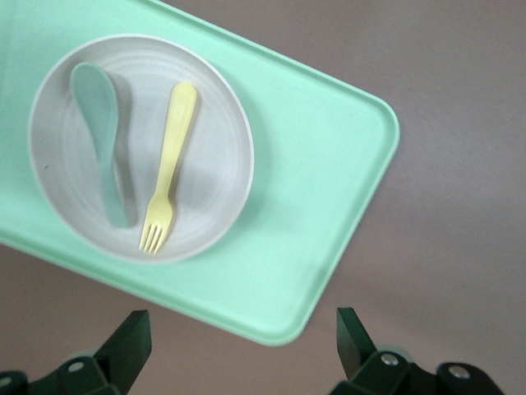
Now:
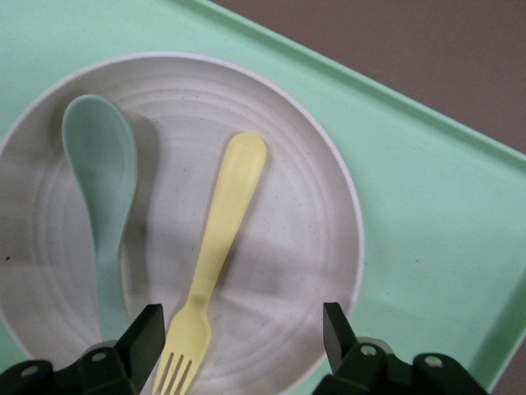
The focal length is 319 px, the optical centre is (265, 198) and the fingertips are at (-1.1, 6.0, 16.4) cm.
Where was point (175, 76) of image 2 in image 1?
[136, 48]
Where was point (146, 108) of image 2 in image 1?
[121, 69]
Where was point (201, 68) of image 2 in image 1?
[151, 43]
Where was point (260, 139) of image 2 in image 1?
[192, 86]
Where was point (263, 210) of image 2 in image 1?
[199, 132]
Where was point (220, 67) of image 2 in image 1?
[162, 42]
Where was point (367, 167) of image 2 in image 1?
[263, 101]
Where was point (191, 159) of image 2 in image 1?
[152, 101]
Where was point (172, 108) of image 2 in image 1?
[136, 68]
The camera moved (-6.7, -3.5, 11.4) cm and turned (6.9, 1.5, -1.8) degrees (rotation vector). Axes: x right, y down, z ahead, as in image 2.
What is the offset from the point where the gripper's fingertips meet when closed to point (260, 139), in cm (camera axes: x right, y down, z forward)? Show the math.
Match in image 1: (192, 86)
Lens distortion: small
With the camera's turn undone = (192, 86) rotated by (-6.9, -1.5, 1.8) degrees = (189, 125)
Disparity in x = 189 - 260 = -71 px
Pixels from centre = 189 - 265 = -76 px
Depth = (focal length * move right - pixels from centre * move ahead) / disparity = (319 * (-6.7) - (-76) * 11.4) / (-71) = (-2137.3 - (-866.4)) / (-71) = -1270.9 / (-71) = 17.9 cm
Right of the camera = (x - centre x) * depth / focal length = (260 - 265) * 17.9 / 319 = -0.3 cm
Down from the camera = (y - centre y) * depth / focal length = (139 - 198) * 17.9 / 319 = -3.3 cm
Offset = (right, down, depth) - fingertips = (-0.3, -3.3, 17.9) - (-1.1, 6.0, 16.4) = (0.8, -9.3, 1.5) cm
Is that point where the fingertips would close? no
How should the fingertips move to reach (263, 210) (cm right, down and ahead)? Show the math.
Match in image 1: (199, 132)
Lens distortion: small
With the camera's turn undone = (199, 132) rotated by (-6.9, -1.5, 1.8) degrees = (193, 169)
Disparity in x = 193 - 263 = -70 px
Pixels from centre = 193 - 265 = -72 px
Depth = (focal length * move right - pixels from centre * move ahead) / disparity = (319 * (-6.7) - (-72) * 11.4) / (-70) = (-2137.3 - (-820.8)) / (-70) = -1316.5 / (-70) = 18.8 cm
Right of the camera = (x - centre x) * depth / focal length = (263 - 265) * 18.8 / 319 = -0.1 cm
Down from the camera = (y - centre y) * depth / focal length = (210 - 198) * 18.8 / 319 = 0.7 cm
Offset = (right, down, depth) - fingertips = (-0.1, 0.7, 18.8) - (-1.1, 6.0, 16.4) = (1.0, -5.3, 2.4) cm
Is that point where the fingertips would close? no
